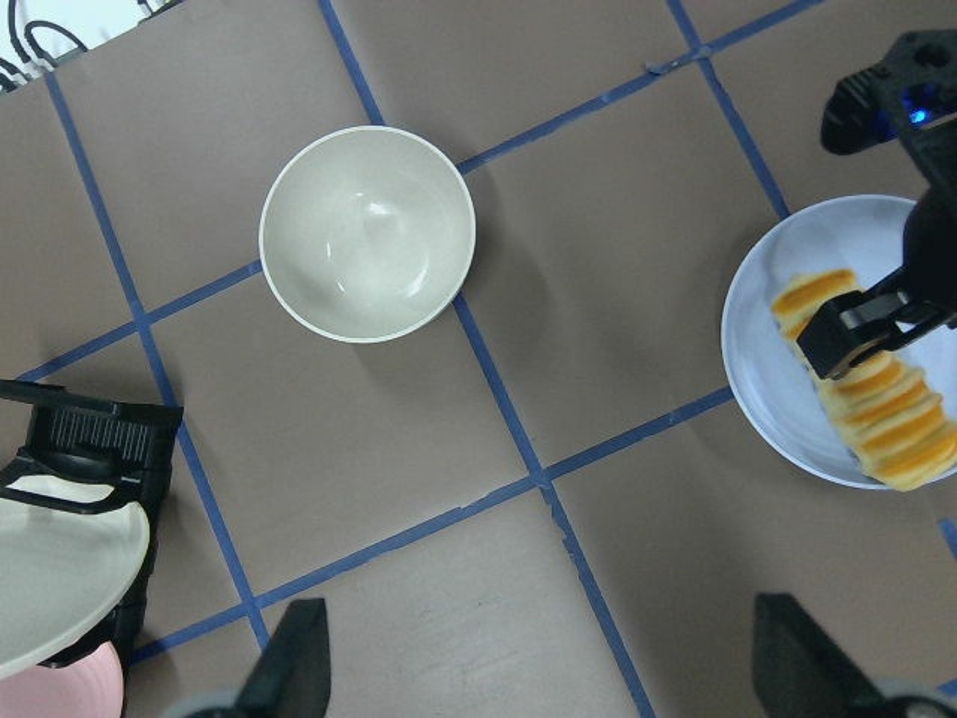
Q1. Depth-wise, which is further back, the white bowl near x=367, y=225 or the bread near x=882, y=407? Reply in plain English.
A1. Measured from the camera, the farther of the white bowl near x=367, y=225 and the bread near x=882, y=407 is the white bowl.

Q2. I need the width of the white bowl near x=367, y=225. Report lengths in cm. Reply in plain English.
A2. The breadth of the white bowl near x=367, y=225 is about 15 centimeters.

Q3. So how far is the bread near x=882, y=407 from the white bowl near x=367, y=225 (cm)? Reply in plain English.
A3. Measured in 3D, the distance from the bread near x=882, y=407 to the white bowl near x=367, y=225 is 38 centimeters.

